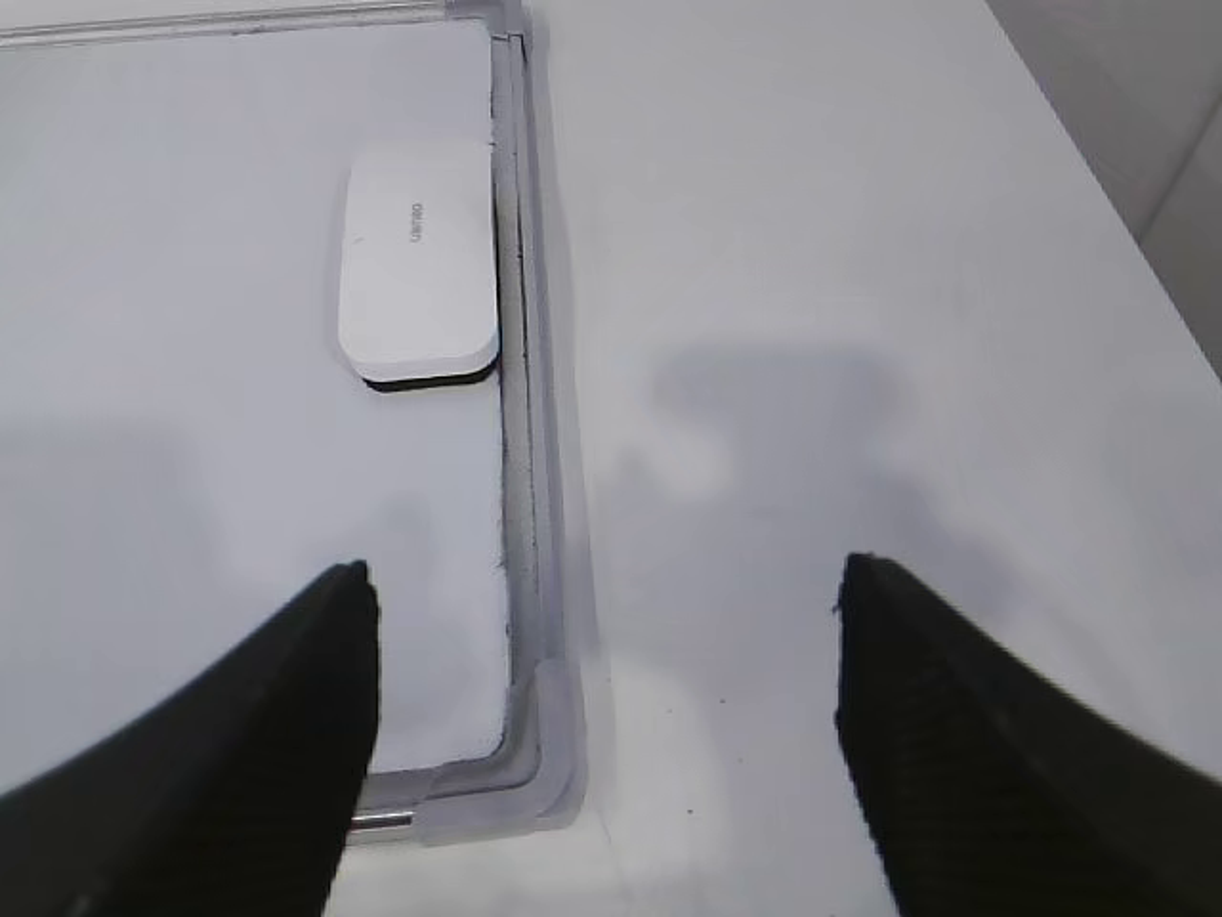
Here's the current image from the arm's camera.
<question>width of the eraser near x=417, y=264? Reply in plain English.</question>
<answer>To fit around the eraser near x=417, y=264, the fingers should spread 6.3cm.</answer>
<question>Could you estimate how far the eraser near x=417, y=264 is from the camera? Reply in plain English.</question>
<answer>Relative to the camera, the eraser near x=417, y=264 sits at a depth of 38.1cm.</answer>
